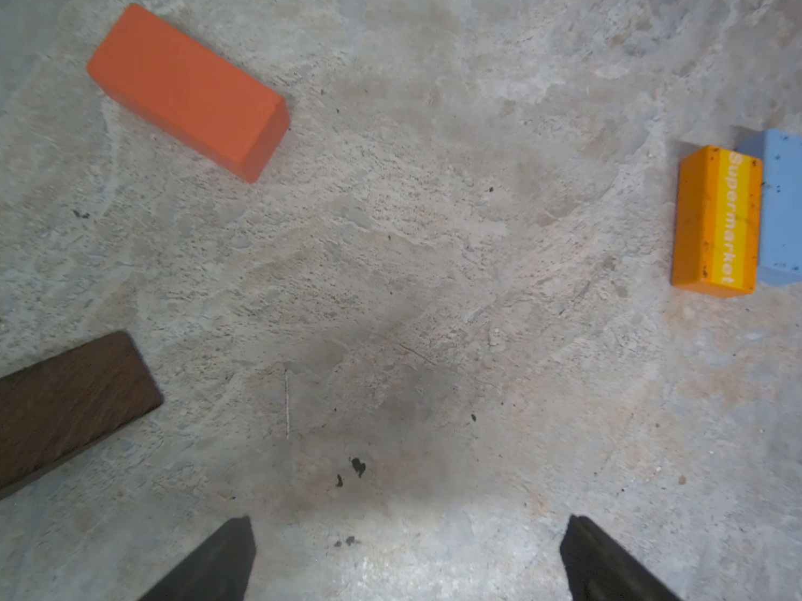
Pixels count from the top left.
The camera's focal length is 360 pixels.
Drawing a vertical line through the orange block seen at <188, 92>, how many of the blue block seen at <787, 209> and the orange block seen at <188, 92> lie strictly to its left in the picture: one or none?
none

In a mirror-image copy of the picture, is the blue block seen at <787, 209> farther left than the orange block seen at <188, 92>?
yes

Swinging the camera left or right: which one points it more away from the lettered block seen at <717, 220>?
left

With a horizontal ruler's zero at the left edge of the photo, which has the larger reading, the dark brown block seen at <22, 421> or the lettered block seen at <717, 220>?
the lettered block

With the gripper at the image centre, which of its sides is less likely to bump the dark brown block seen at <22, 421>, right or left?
right

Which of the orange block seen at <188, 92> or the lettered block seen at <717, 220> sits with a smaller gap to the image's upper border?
the orange block

